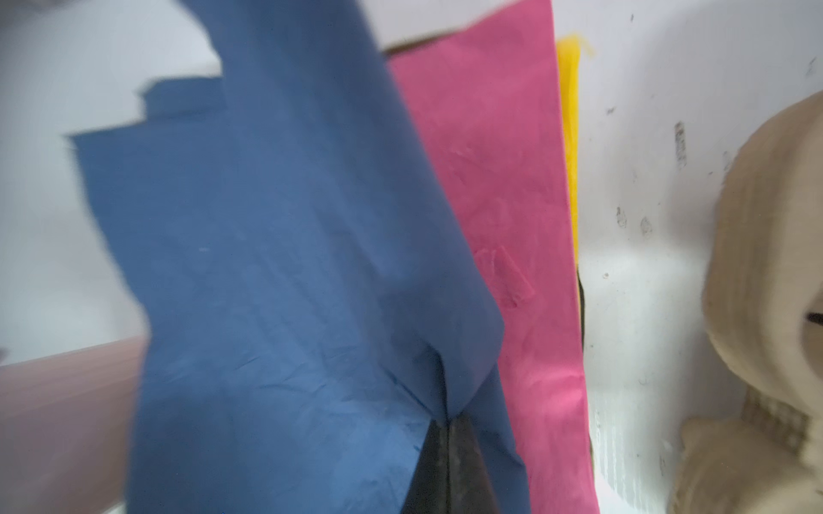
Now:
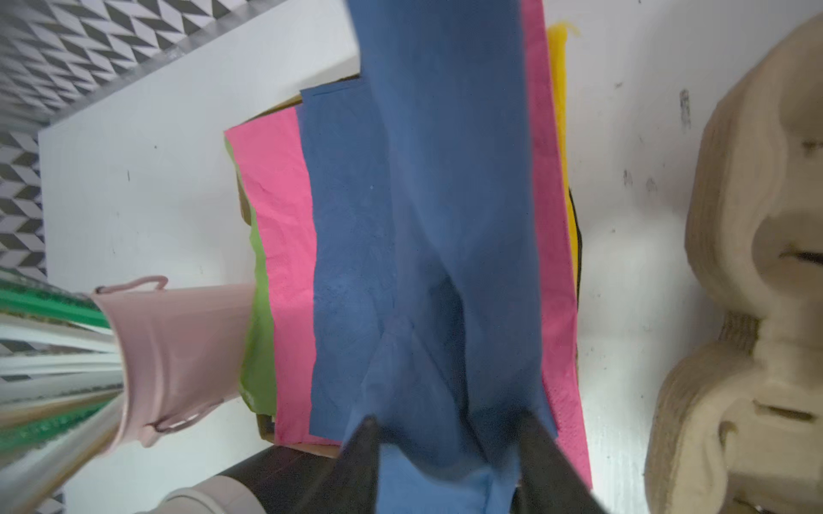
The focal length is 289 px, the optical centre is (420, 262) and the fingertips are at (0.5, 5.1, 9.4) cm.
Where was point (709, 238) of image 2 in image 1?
[749, 317]
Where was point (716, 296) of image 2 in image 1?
[743, 373]
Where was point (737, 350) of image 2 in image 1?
[775, 443]
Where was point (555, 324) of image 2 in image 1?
[561, 404]
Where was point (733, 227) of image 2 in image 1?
[782, 309]
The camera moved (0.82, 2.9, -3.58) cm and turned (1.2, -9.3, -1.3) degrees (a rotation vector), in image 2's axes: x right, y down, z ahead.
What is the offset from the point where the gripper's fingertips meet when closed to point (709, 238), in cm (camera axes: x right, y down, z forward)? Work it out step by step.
Same point in image 1: (749, 317)
Lens distortion: small
Without the rotation = (749, 317) rotated by (-1.2, 9.3, 1.3) degrees = (883, 348)
Shift in x = 883 - 709 = 174 px
Pixels from centre = 883 - 420 = 463 px
Depth = (focal length × move right - pixels from centre × move ahead) / shift = (289 × 0.82 - 463 × (-3.58)) / 174 = (236.98 - (-1657.54)) / 174 = 1894.52 / 174 = 10.9 cm
Right of the camera = (x - centre x) × depth / focal length = (709 - 420) × 10.9 / 289 = 10.9 cm
Down from the camera = (y - centre y) × depth / focal length = (238 - 262) × 10.9 / 289 = -0.9 cm
Offset = (right, down, depth) - fingertips = (10.9, -0.9, 10.9) - (0.5, 5.1, 9.4) = (10.4, -6.0, 1.5) cm
Between the fingers? no
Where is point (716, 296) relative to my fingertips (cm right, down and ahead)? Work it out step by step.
Same point in image 1: (743, 373)
Lens distortion: small
Without the rotation = (743, 373) rotated by (-1.2, 9.3, 1.3) degrees = (874, 418)
Shift in x = 874 - 716 = 158 px
Pixels from centre = 874 - 420 = 454 px
Depth = (focal length × move right - pixels from centre × move ahead) / shift = (289 × 0.82 - 454 × (-3.58)) / 158 = (236.98 - (-1625.32)) / 158 = 1862.3 / 158 = 11.8 cm
Right of the camera = (x - centre x) × depth / focal length = (716 - 420) × 11.8 / 289 = 12.1 cm
Down from the camera = (y - centre y) × depth / focal length = (296 - 262) × 11.8 / 289 = 1.4 cm
Offset = (right, down, depth) - fingertips = (12.1, 1.4, 11.8) - (0.5, 5.1, 9.4) = (11.6, -3.7, 2.4) cm
Between the fingers? no
